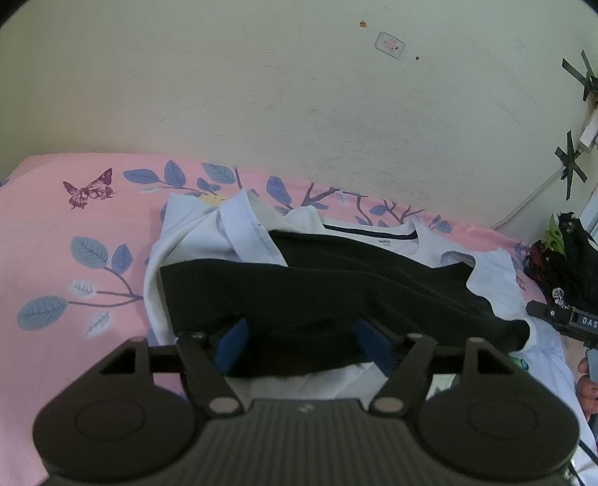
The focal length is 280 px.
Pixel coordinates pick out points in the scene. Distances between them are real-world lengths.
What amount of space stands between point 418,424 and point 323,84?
29.7 cm

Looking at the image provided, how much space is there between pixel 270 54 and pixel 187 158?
149 mm

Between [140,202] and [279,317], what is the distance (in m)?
0.18

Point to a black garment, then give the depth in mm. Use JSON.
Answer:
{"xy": [318, 288], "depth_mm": 160}

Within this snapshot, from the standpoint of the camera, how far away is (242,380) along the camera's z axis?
13.4 centimetres

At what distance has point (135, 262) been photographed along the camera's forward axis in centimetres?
17.5

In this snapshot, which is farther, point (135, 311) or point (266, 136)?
point (266, 136)

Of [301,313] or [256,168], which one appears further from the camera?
[256,168]

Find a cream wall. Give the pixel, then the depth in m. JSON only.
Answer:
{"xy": [299, 94], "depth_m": 0.258}

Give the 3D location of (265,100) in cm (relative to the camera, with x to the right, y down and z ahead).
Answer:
(-4.1, -16.4, 25.7)

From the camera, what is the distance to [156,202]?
0.759 ft

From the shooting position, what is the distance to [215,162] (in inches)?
11.74

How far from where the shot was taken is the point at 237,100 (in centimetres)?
25.2

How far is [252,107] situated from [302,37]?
0.302ft

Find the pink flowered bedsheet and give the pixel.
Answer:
(48, 232)

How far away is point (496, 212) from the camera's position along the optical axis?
1.340 feet

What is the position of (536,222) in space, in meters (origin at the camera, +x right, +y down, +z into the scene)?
(0.488, -0.076, 0.439)

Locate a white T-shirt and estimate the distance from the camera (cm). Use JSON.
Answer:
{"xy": [194, 232], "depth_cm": 16.0}

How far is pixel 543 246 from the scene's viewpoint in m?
0.44

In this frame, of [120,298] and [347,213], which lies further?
[347,213]

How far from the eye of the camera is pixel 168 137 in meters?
0.26
